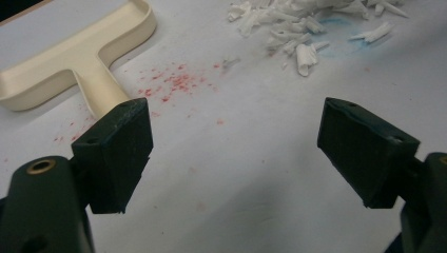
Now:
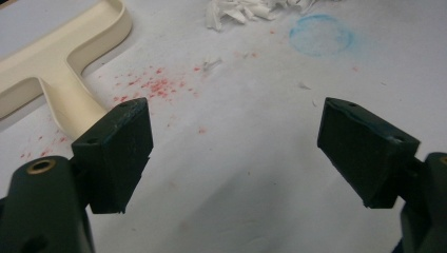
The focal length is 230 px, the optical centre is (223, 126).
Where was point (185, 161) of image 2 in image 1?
[203, 149]
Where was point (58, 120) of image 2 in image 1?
[90, 107]
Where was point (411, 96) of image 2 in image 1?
[421, 96]
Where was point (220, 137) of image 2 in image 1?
[237, 128]
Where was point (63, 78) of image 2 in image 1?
[93, 71]
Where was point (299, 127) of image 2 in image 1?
[312, 121]
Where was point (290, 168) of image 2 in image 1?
[301, 158]
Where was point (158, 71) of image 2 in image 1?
[180, 67]
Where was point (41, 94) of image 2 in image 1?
[74, 84]
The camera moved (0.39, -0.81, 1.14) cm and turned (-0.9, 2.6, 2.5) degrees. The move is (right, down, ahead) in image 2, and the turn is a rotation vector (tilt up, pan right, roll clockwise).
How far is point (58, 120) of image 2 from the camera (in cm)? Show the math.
In image 1: (90, 107)
Lens distortion: small
Without the rotation = (90, 107) rotated by (0.9, -2.6, -2.5) degrees = (75, 109)
Disparity in x = 75 - 58 = 17 px
Pixels from centre = 75 - 223 = -148 px
Depth = (focal length · move right - pixels from centre · move ahead) / disparity = (230 · 0.39 - (-148) · 1.14) / 17 = (89.7 - (-168.72)) / 17 = 258.42 / 17 = 15.2 cm
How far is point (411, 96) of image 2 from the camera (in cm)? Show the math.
In image 1: (421, 96)
Lens distortion: small
Without the rotation = (421, 96) rotated by (0.9, -2.6, -2.5) degrees = (402, 85)
Disparity in y = 85 - 96 = -11 px
Pixels from centre = 85 - 126 = -41 px
Depth = (focal length · move down - pixels from centre · move ahead) / disparity = (230 · (-0.81) - (-41) · 1.14) / (-11) = (-186.3 - (-46.74)) / (-11) = -139.56 / (-11) = 12.7 cm
